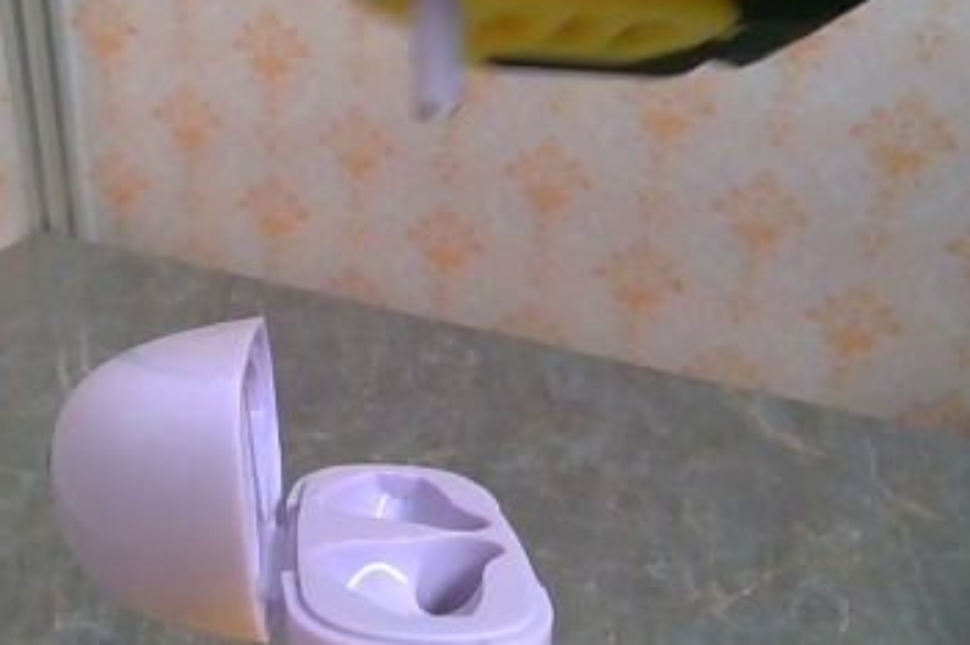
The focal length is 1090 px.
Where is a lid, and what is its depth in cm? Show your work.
Pixel: (166, 436)
Edge pixels: (165, 337), (165, 621)
Size in pixels = 621 - 337 = 284 px
Real size ≈ 2.1 cm
Distance from the camera = focal length × real size / size in pixels = 1090 × 2.1 / 284 = 8.1 cm
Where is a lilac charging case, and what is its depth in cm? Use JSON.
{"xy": [392, 585], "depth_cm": 7.9}
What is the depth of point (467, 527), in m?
0.09
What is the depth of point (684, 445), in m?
0.63
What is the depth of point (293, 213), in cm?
82.8
